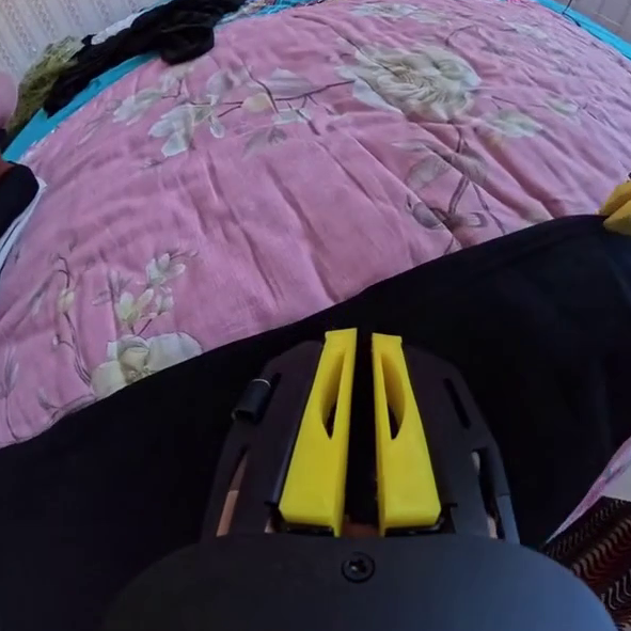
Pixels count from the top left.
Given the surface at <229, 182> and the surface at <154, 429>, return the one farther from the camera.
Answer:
The surface at <229, 182>.
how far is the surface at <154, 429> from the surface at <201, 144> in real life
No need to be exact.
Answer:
Approx. 28 cm.
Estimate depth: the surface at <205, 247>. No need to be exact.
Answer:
Approx. 23 cm.
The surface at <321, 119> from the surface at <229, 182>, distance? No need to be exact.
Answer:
Approx. 12 cm.
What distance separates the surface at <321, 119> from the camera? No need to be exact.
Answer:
Approx. 28 cm.
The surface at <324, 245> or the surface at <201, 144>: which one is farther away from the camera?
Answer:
The surface at <201, 144>.
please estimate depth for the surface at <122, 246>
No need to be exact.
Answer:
Approx. 24 cm.
